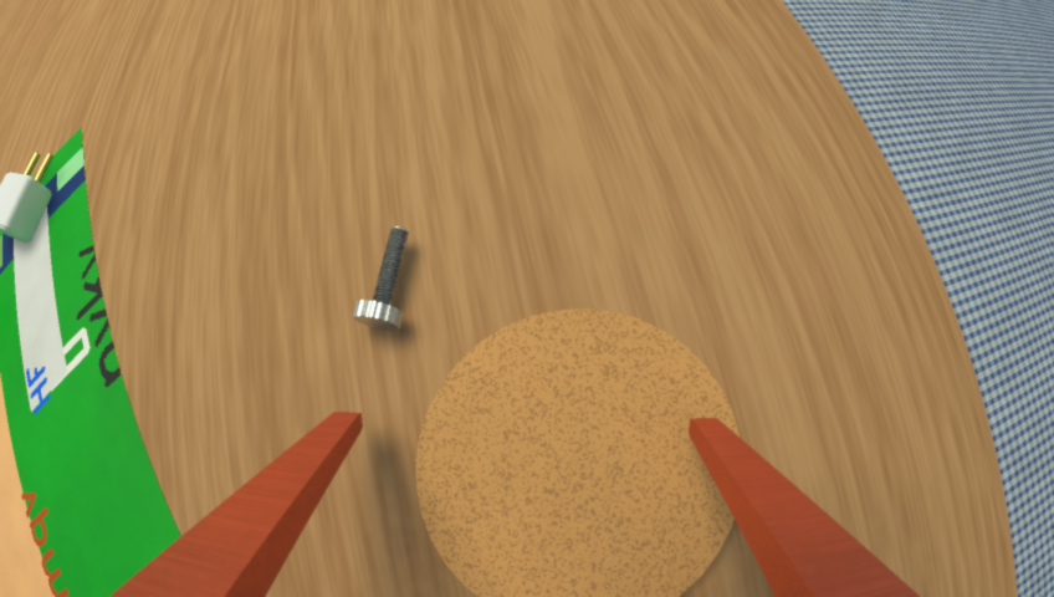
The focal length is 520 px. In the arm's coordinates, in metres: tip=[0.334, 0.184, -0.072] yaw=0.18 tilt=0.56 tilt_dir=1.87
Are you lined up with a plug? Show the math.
Plug: at (24, 200)
Spot straight below the gripper: (527, 428)
Offset right in the picture ≈ -0.257 m
Offset up in the picture ≈ 0.088 m
Picture right, in the arm's axes = (cos(yaw), sin(yaw)) = (cos(0.18), sin(0.18)) = (0.984, 0.179)
Picture up, in the arm's axes = (-sin(yaw), cos(yaw)) = (-0.179, 0.984)
Move = offset right × picture right + offset up × picture up = -0.257 × (0.984, 0.179) + 0.088 × (-0.179, 0.984) = (-0.269, 0.041) m
Target = tip + move = (0.334, 0.184) + (-0.269, 0.041) = (0.065, 0.225) m
Length of the move = √((-0.269)² + 0.041²) = 0.272 m
Lined up (within 0.02 m)? 0.272 ≥ 0.02, so no
